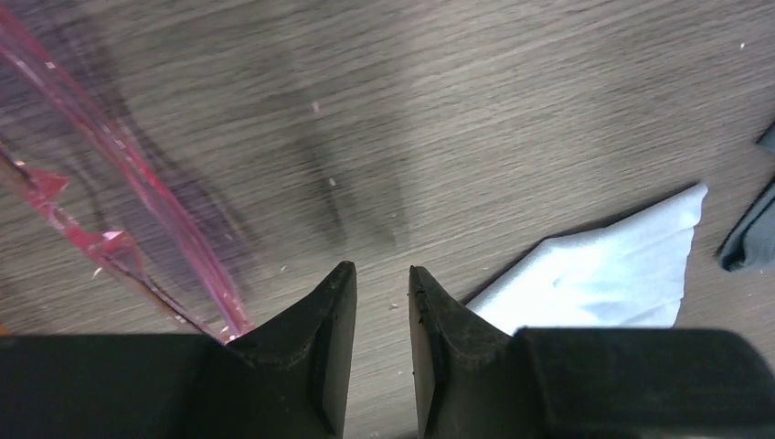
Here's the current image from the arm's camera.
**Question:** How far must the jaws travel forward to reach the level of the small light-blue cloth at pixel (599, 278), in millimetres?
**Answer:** It's 22 mm.

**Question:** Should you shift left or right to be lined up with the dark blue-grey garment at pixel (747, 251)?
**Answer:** Right, as far as I can tell.

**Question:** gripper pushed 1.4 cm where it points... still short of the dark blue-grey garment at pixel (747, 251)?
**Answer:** yep

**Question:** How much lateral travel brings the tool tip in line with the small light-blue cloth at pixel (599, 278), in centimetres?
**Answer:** 10.8 cm right or so.

